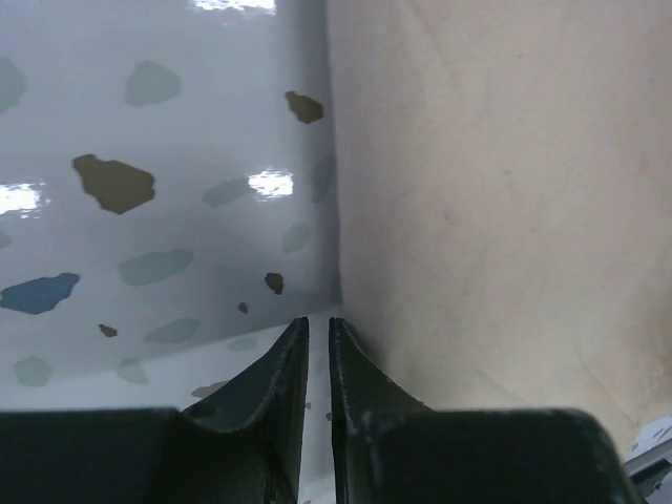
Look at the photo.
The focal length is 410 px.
Is the spot at pixel (9, 234) at less than 200 millimeters from the camera? yes
Measure how far the spot at pixel (502, 70) and the spot at pixel (314, 357) are from each other. 127 millimeters
What margin of depth does the spot at pixel (314, 357) have over the spot at pixel (390, 43)? 59 millimeters
